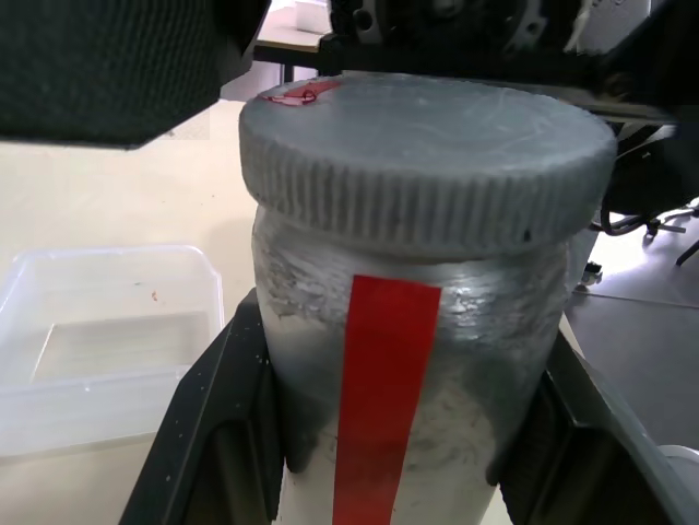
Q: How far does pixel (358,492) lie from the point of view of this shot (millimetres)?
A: 65 millimetres
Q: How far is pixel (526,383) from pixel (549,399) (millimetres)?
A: 4 millimetres
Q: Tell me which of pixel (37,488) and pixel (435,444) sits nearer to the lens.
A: Pixel (435,444)
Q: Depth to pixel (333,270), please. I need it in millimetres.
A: 55 millimetres
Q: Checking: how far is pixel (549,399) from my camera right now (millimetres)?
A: 60 millimetres
